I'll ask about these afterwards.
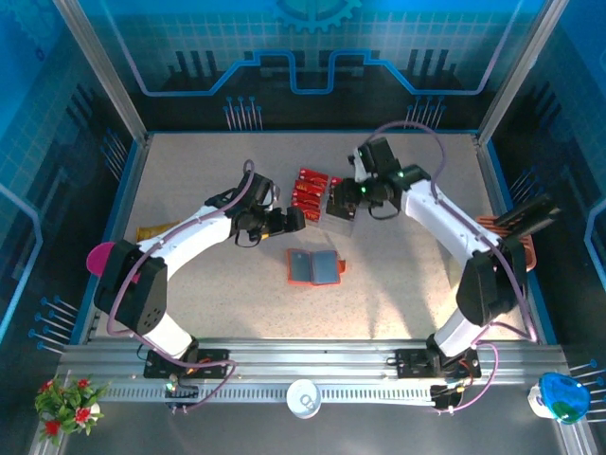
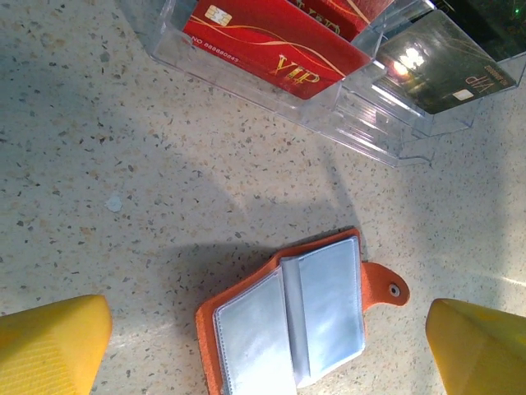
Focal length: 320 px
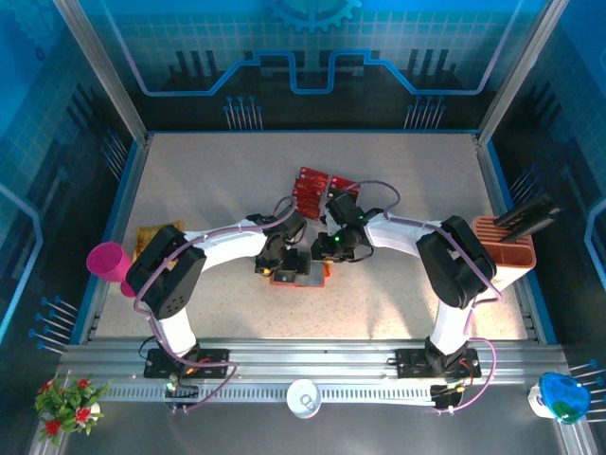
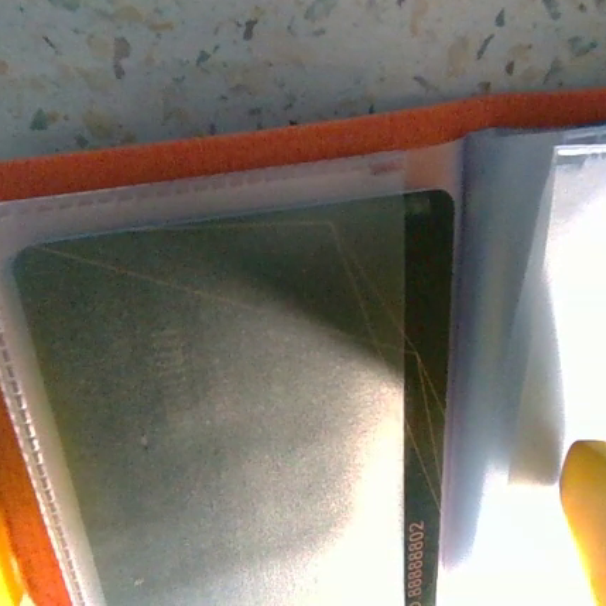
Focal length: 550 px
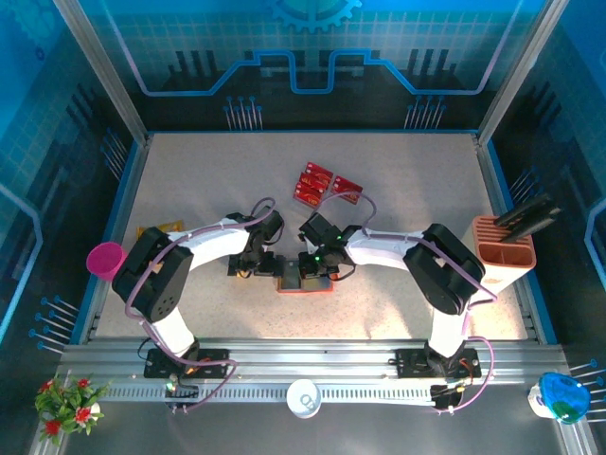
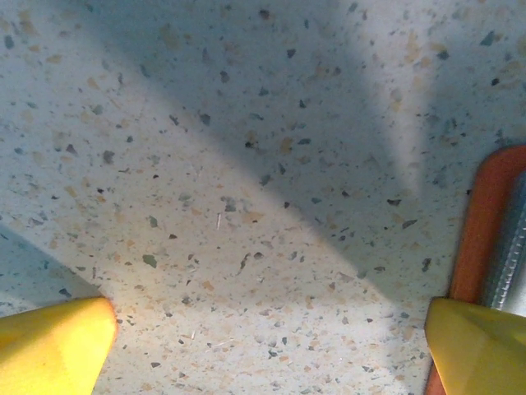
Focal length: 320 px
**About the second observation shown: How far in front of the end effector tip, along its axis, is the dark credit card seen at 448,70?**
14 centimeters.

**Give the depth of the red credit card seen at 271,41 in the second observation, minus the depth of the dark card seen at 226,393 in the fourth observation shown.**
8 centimeters.

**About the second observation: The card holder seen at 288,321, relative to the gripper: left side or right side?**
Right.

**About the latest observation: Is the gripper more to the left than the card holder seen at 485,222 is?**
Yes.

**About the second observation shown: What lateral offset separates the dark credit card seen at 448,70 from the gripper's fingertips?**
Right by 11 centimeters.

